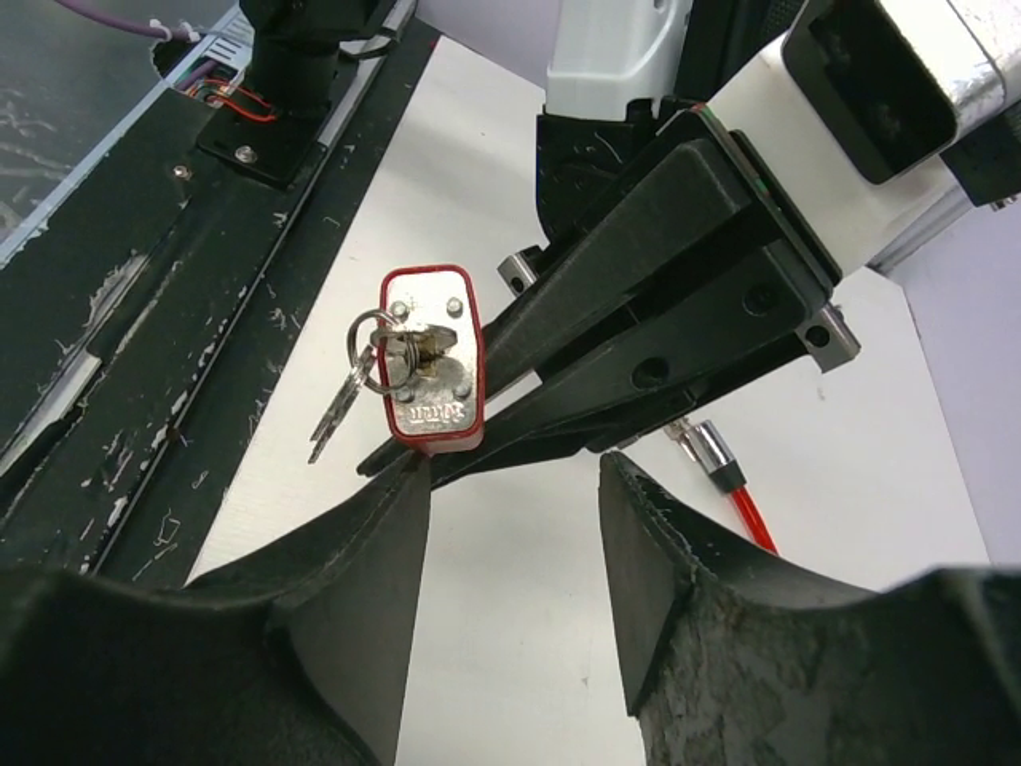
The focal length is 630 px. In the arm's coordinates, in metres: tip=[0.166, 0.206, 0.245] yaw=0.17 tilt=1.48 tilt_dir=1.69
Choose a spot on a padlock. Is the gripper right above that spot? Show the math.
Padlock: at (437, 414)
Spot straight below the gripper: (323, 656)
Offset right in the picture ≈ -0.026 m (as if seen from straight overhead; perspective puts the point's pixel right of the landing spot)
Offset up in the picture ≈ -0.004 m
Picture right, in the arm's axes = (cos(yaw), sin(yaw)) = (cos(0.17), sin(0.17)) = (0.986, 0.169)
Picture up, in the arm's axes = (-sin(yaw), cos(yaw)) = (-0.169, 0.986)
Move = offset right · picture right + offset up · picture up = -0.026 · (0.986, 0.169) + (-0.004) · (-0.169, 0.986) = (-0.025, -0.008) m
New position = tip + move = (0.166, 0.206) + (-0.025, -0.008) = (0.141, 0.198) m
Length of the move = √((-0.025)² + (-0.008)²) = 0.026 m
Lined up (within 0.02 m)? 0.026 ≥ 0.02, so no
